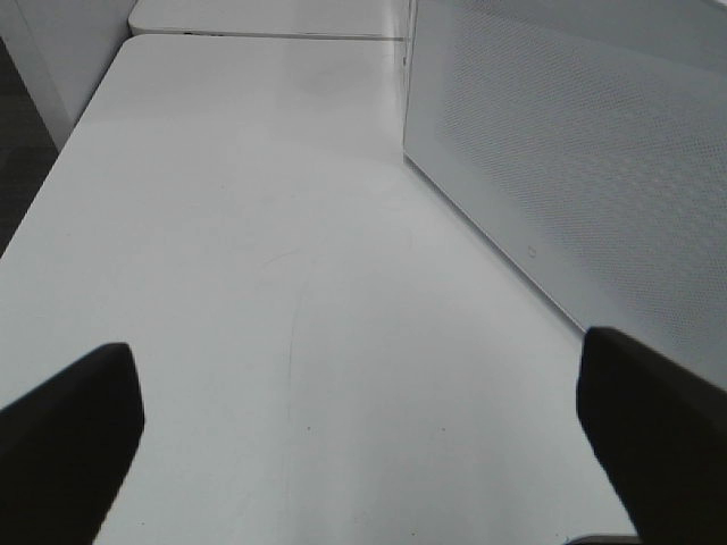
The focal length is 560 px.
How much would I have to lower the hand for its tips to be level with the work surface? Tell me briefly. The tool tip's height over the work surface is 9.9in.
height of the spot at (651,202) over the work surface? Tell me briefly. Measured up from the work surface, the spot at (651,202) is at 5.3in.
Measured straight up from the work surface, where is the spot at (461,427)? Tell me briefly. The spot at (461,427) is 0.0in above the work surface.
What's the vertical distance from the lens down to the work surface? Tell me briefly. The camera is 14.3in above the work surface.
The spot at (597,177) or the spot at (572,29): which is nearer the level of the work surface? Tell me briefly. The one that's lower is the spot at (597,177).
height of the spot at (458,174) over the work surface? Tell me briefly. Measured up from the work surface, the spot at (458,174) is at 1.5in.
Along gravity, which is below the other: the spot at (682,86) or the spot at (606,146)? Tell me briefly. Of the spot at (682,86) and the spot at (606,146), the spot at (606,146) is lower.
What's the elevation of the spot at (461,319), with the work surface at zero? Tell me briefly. Relative to the work surface, the height of the spot at (461,319) is 0.0in.
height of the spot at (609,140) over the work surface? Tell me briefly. Relative to the work surface, the height of the spot at (609,140) is 6.0in.
